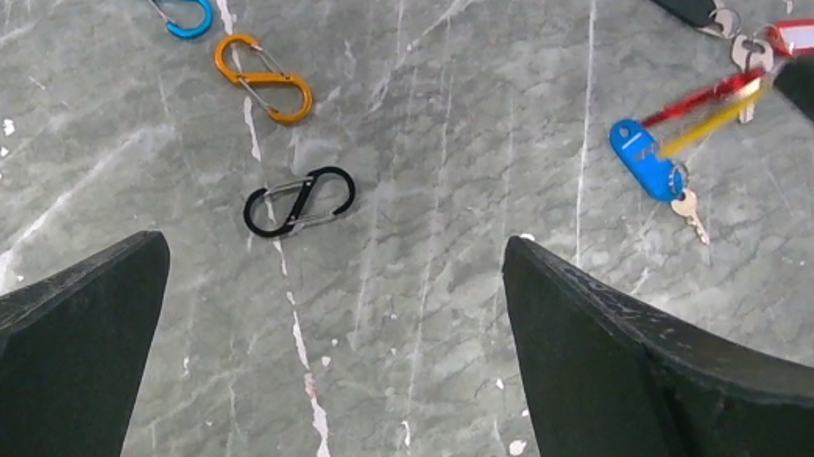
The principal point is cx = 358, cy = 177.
Query: In the camera's frame, with x right, y down, z forward, what is the (x, y, z) position of the red clip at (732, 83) in mm?
Result: (209, -52, 338)
Query: xyz of the red tag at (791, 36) relative to the camera, in mm, axes x right, y down, z forward.
Result: (249, -81, 348)
